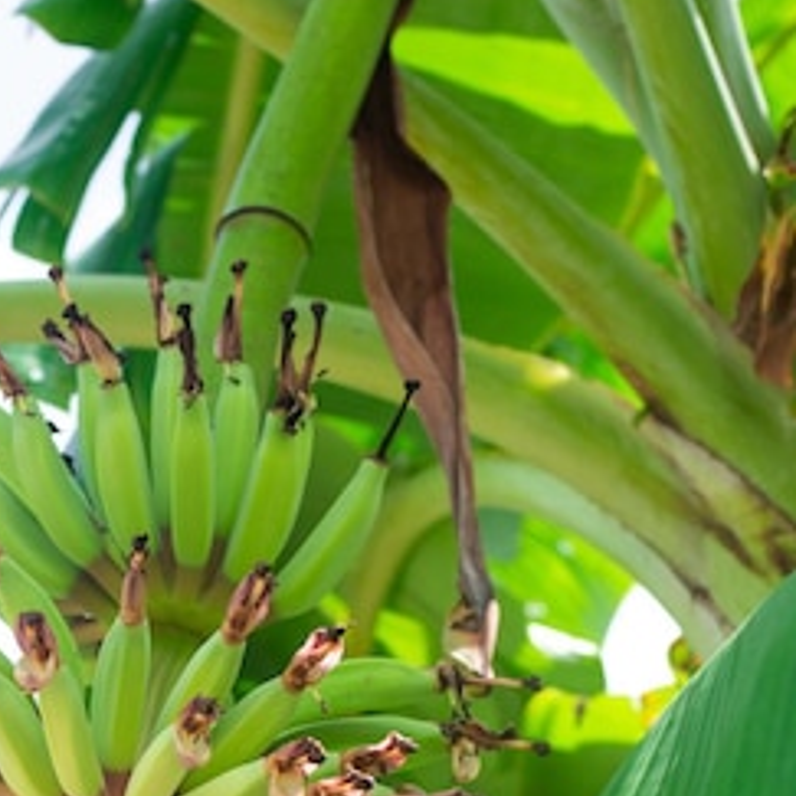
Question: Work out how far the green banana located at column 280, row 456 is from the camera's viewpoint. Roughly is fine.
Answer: 4 feet

